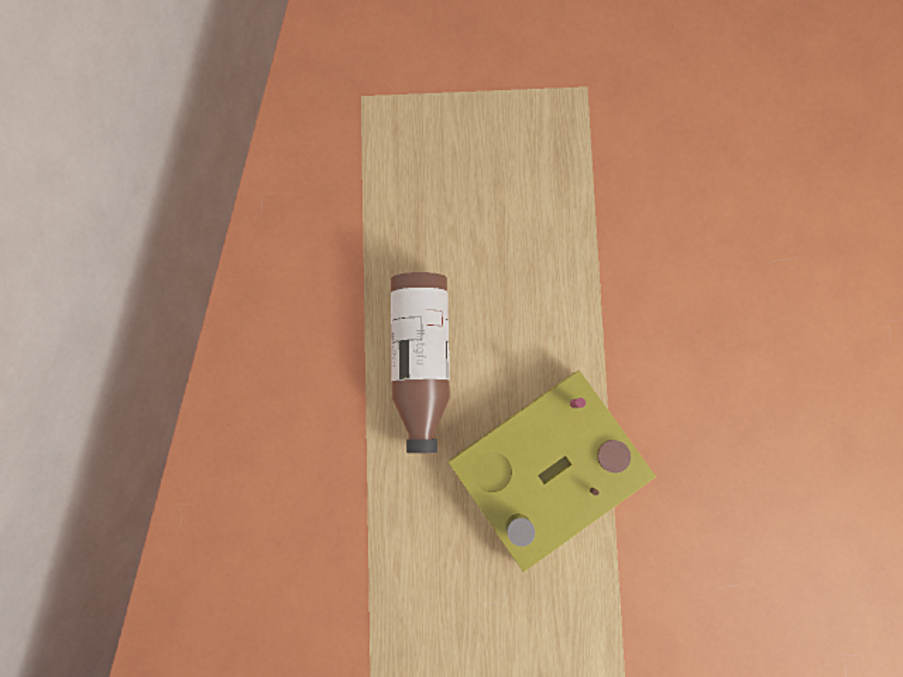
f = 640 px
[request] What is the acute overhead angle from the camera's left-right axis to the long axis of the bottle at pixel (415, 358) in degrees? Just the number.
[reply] 89
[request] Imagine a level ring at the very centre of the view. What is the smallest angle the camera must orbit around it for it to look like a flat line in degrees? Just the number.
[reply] 83
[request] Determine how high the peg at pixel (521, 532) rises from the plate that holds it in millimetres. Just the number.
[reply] 29
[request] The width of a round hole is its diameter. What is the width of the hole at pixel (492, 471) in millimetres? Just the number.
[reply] 38
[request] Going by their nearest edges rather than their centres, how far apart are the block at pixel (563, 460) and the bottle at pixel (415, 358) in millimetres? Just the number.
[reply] 14
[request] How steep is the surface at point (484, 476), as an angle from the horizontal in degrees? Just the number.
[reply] 1
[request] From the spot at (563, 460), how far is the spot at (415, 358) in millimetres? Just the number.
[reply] 175
